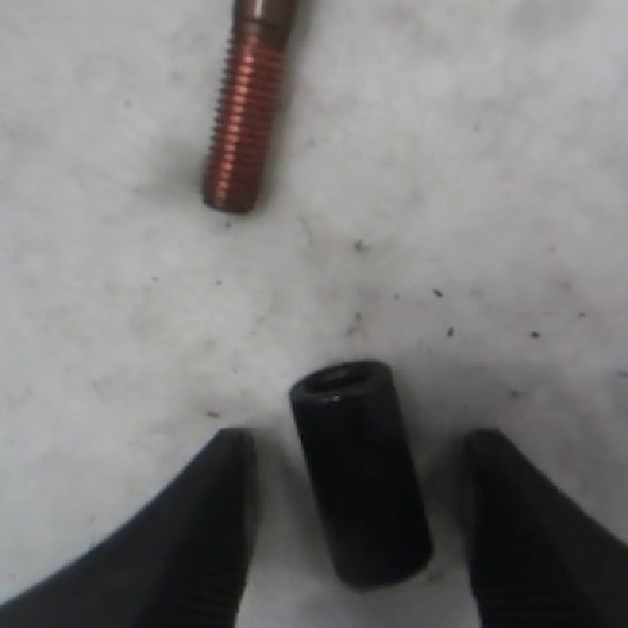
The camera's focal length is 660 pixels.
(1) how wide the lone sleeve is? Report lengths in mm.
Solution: 17 millimetres.
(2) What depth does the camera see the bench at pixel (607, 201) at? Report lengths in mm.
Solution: 116 millimetres.
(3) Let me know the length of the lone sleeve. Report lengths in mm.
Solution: 38 millimetres.
